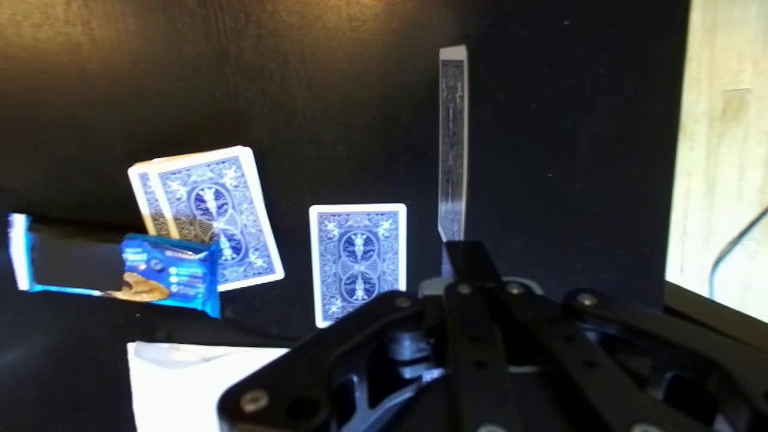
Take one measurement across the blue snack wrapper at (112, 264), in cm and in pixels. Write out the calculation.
Actual size ≈ 14.0 cm
Edge pixels: (9, 250), (216, 279)
Size in pixels = √((216 − 9)² + (279 − 250)²) = 209 px
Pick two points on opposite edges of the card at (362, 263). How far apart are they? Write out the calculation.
Actual size ≈ 6.6 cm
Edge pixels: (312, 266), (406, 261)
Size in pixels = √((406 − 312)² + (266 − 261)²) = 94 px
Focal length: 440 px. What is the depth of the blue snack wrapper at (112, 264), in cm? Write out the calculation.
Distance from the camera = focal length × actual size / size in pixels = 440 × 14.0 / 209 = 29.5 cm
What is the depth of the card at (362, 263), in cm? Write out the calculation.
Distance from the camera = focal length × actual size / size in pixels = 440 × 6.6 / 94 = 30.9 cm
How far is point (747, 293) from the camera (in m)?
1.146
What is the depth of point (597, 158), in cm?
29.2
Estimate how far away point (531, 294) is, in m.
0.125
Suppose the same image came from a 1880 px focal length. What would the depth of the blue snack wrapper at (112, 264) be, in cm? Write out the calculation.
Distance from the camera = focal length × actual size / size in pixels = 1880 × 14.0 / 209 = 125.9 cm
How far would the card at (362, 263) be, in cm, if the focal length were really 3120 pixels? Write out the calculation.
Distance from the camera = focal length × actual size / size in pixels = 3120 × 6.6 / 94 = 219.1 cm
